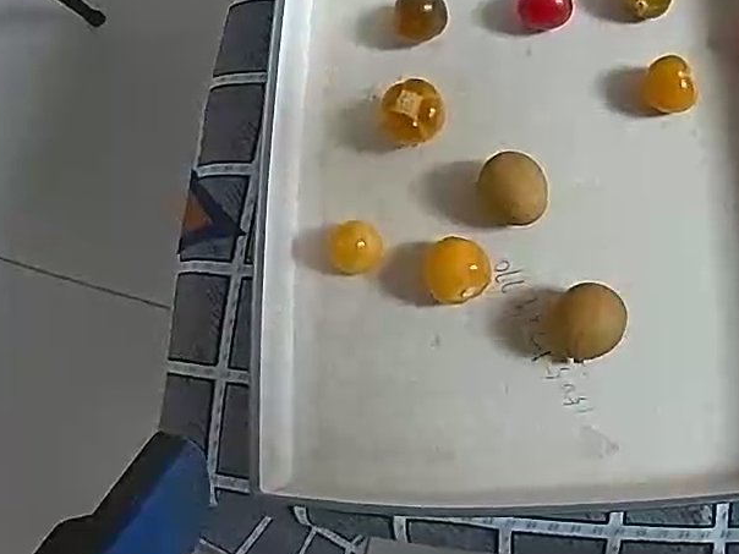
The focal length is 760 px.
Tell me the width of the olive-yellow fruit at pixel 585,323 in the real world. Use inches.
1.1 inches

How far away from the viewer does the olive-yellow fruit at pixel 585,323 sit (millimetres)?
254 millimetres

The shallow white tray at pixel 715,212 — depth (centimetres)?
27.7 centimetres

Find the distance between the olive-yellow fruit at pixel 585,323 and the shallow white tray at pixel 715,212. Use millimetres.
70 millimetres

